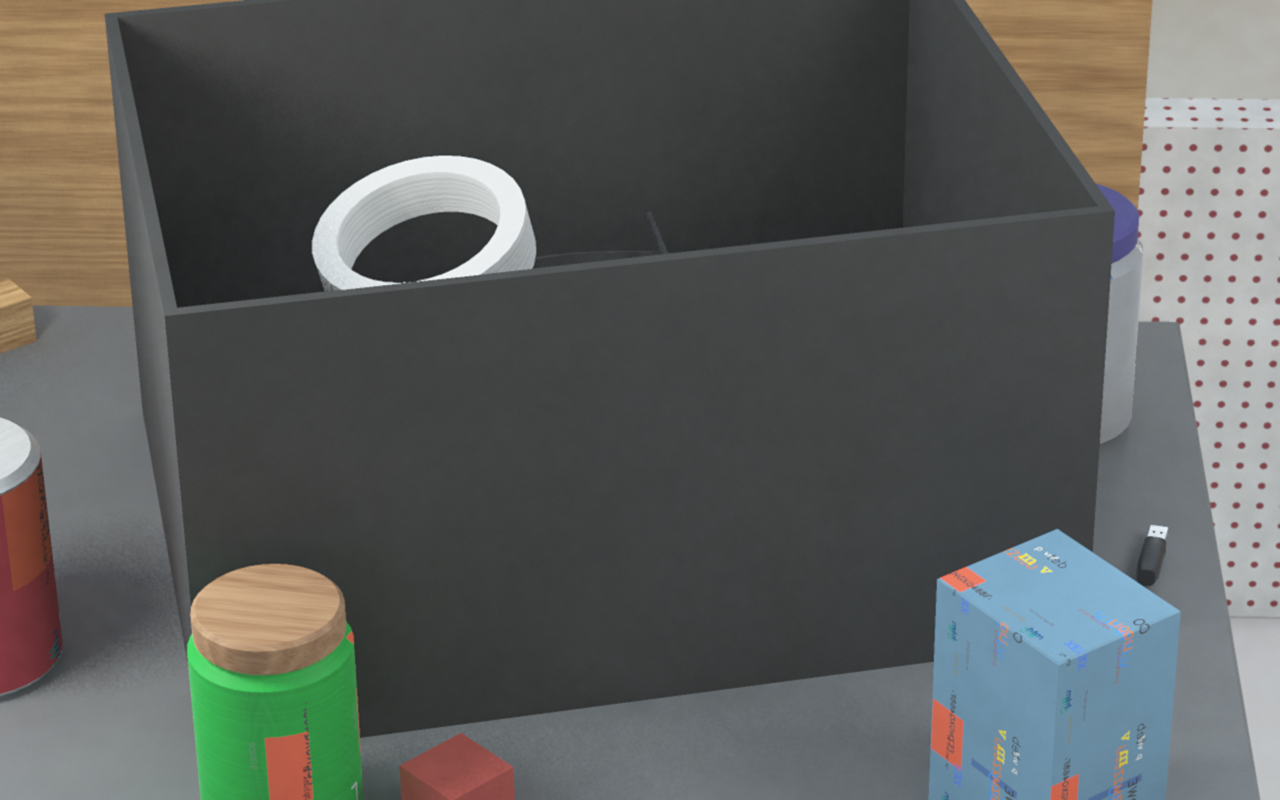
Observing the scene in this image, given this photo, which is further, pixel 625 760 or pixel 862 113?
pixel 862 113

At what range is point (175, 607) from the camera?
163.2 centimetres

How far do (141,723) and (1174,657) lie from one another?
1.498ft

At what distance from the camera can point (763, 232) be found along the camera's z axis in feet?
5.907

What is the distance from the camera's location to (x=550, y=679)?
154.8 centimetres

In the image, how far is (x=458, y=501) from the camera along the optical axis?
149.2 centimetres

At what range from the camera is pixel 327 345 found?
4.727ft

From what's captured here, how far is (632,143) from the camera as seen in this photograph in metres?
1.759

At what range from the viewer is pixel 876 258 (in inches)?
58.08

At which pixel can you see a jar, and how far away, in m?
(274, 688), 1.423 m

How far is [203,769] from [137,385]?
38.7cm

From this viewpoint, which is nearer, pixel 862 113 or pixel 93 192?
pixel 862 113

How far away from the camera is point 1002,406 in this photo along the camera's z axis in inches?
60.08

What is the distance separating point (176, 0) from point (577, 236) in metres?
0.487

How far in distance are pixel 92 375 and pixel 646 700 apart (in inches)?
16.01

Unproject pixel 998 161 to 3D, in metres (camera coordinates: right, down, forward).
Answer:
(0.166, -0.110, 1.631)

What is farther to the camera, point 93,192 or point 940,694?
point 93,192

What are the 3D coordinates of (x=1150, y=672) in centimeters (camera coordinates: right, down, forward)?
(20.4, 10.9, 141.1)
